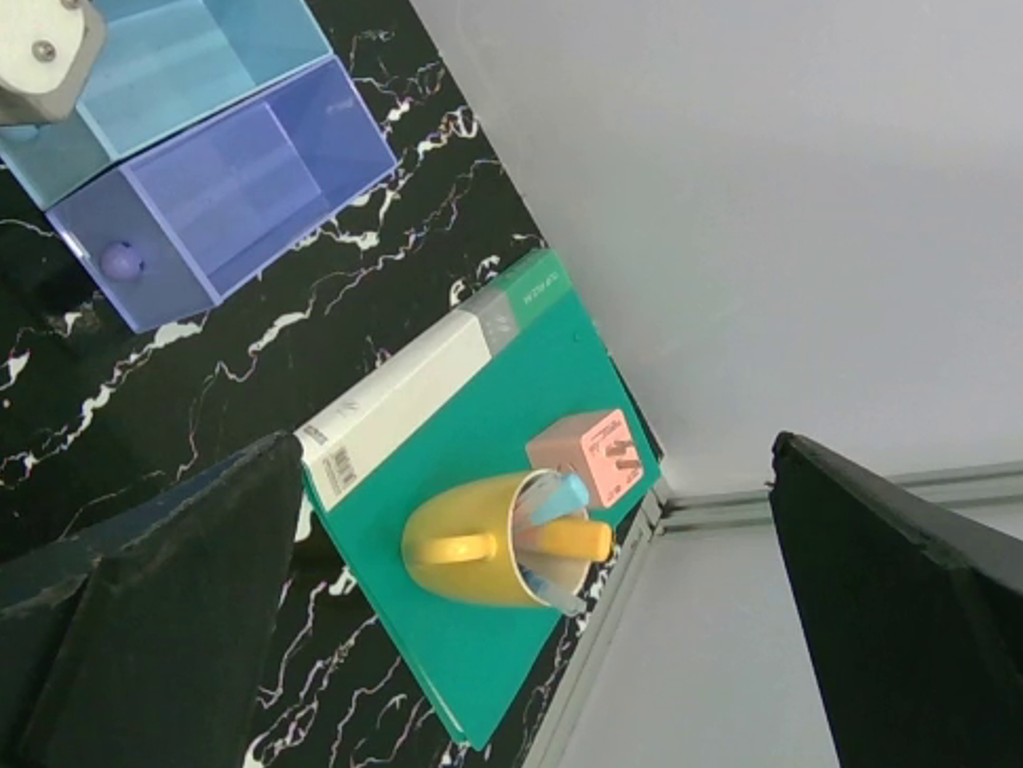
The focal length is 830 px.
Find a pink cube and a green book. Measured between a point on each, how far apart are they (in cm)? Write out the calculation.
Pink cube: pixel (585, 450), depth ≈ 61.4 cm
Green book: pixel (490, 629), depth ≈ 57.8 cm
Gap across the image ≈ 13.9 cm
Depth gap = 61.4 - 57.8 = 3.6 cm
Straight-line distance = √(gap across the image² + depth gap²) = √(13.9² + 3.6²) = 14.4 cm
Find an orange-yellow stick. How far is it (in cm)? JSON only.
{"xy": [578, 541], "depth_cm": 50.6}
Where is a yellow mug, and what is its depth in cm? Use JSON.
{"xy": [481, 541], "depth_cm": 46.0}
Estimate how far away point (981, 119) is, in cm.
53.6
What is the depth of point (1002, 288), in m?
0.593
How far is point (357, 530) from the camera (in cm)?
50.9
